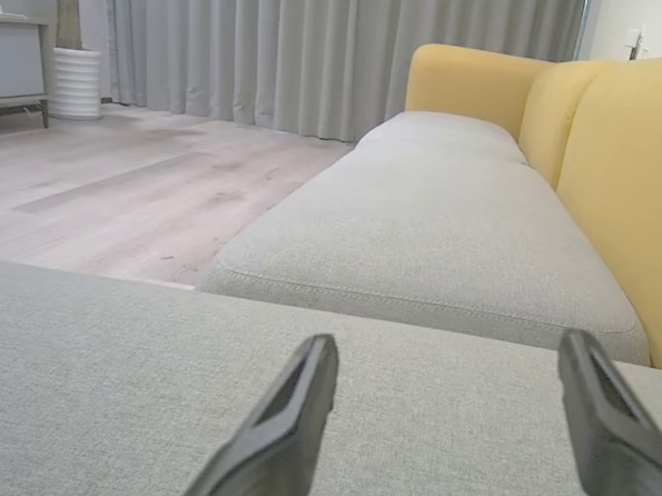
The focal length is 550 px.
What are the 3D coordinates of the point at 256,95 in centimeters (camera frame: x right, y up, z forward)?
(-46.8, 100.0, 391.0)

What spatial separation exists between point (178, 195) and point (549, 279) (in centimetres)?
171.8

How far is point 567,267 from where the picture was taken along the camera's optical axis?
27.85 inches

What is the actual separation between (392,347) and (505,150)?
4.751 ft

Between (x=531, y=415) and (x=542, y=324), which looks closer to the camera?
(x=531, y=415)

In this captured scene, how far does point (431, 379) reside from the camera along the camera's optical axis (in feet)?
1.216

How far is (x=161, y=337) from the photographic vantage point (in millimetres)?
401

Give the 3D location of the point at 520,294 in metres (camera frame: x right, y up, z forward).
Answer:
(0.223, -0.054, 0.624)

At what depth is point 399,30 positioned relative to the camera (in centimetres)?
357.6

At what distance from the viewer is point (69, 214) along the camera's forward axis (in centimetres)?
183.8

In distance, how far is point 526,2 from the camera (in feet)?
11.012

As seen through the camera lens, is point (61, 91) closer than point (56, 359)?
No

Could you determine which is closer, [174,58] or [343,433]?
[343,433]

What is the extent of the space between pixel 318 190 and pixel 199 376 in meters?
0.641

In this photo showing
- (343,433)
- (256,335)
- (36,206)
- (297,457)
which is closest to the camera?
(297,457)

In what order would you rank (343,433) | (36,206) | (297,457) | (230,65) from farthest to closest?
(230,65) → (36,206) → (343,433) → (297,457)

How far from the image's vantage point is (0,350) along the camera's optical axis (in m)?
0.370

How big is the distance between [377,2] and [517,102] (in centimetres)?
135.9

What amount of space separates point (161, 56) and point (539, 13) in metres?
2.443

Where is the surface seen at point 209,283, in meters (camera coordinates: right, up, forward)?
(-0.138, -0.043, 0.676)

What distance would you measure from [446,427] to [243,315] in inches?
7.92

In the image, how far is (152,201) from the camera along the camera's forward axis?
2039 mm

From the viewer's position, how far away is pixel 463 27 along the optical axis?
3.477 metres
